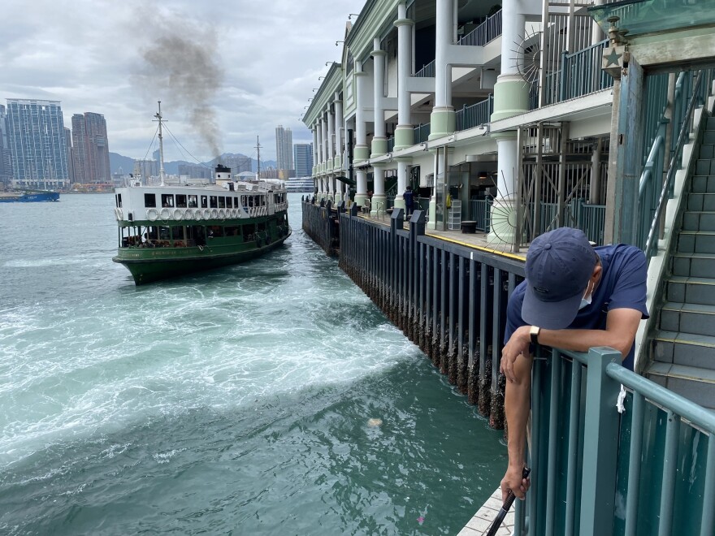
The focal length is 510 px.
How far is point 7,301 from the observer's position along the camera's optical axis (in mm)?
22312

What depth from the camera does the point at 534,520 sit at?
9.48 ft

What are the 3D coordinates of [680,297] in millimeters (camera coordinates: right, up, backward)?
(3146, -289, -5000)

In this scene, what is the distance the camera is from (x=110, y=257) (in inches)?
1500

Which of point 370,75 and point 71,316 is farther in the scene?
point 370,75

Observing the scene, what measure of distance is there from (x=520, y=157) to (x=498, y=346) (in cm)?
437

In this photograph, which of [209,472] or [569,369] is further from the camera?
[209,472]

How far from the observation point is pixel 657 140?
5289mm

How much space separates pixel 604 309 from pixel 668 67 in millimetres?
2322

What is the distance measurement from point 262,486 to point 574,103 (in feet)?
29.3

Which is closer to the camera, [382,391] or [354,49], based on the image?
[382,391]

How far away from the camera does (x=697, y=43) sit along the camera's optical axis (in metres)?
3.53

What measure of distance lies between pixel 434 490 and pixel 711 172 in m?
5.49

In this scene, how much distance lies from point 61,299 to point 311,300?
1119 centimetres

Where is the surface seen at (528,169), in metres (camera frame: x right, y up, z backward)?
(4.78, 2.76, -14.34)

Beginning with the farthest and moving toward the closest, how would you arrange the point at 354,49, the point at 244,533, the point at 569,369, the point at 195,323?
the point at 354,49 > the point at 195,323 > the point at 244,533 > the point at 569,369

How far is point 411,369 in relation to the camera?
40.5 ft

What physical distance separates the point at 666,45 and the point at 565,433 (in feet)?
9.33

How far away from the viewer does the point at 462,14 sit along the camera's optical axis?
998 inches

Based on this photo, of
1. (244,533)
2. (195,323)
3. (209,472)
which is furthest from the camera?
(195,323)

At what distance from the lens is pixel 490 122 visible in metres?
14.2

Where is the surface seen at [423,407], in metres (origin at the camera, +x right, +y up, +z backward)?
(1.31, -2.77, -10.19)

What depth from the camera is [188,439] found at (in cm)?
920
